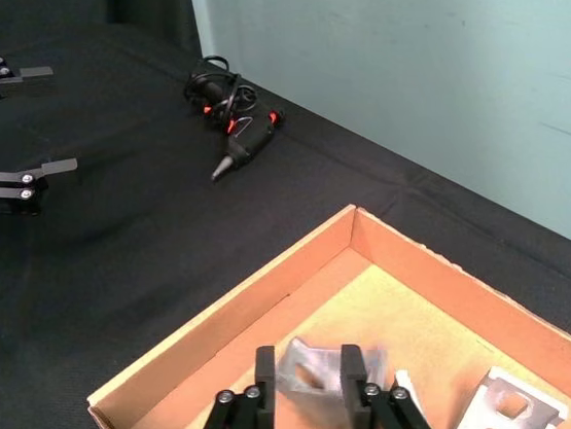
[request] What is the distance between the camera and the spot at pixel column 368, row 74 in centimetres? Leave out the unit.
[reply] 70.0
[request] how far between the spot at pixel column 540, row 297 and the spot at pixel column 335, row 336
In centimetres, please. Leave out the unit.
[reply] 15.1
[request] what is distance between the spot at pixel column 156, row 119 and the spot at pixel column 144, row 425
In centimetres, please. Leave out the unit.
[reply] 31.4
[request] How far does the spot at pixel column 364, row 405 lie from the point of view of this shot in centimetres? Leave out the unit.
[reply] 13.6
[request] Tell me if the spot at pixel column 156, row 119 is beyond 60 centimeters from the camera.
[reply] no
